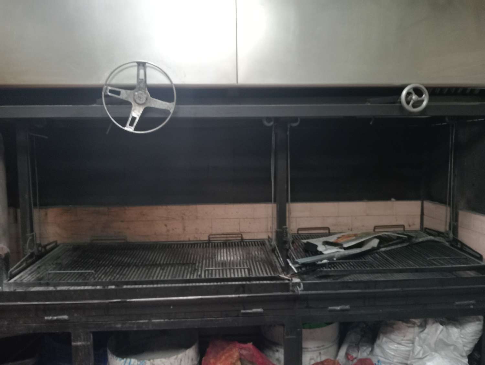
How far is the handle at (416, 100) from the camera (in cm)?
257.0
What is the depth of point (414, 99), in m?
2.54
